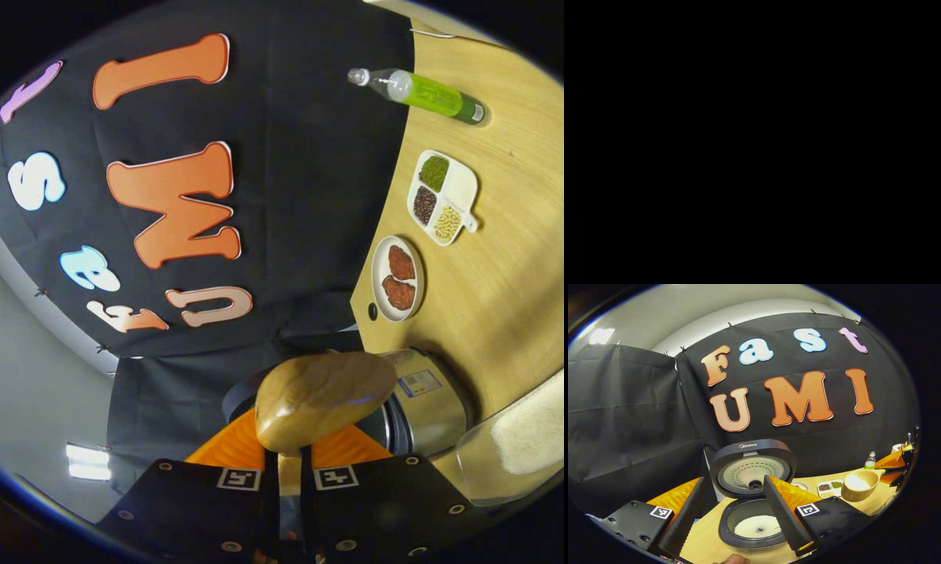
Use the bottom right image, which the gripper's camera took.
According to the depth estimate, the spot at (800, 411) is six hundred forty-five millimetres from the camera.
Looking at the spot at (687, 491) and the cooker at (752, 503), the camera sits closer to the spot at (687, 491).
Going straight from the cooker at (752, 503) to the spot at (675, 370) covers one thousand two hundred sixty-four millimetres.
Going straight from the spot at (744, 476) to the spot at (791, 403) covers four hundred ninety-three millimetres.
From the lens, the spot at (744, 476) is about three hundred thirty-six millimetres away.
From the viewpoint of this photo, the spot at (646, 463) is four hundred eighty-six millimetres away.
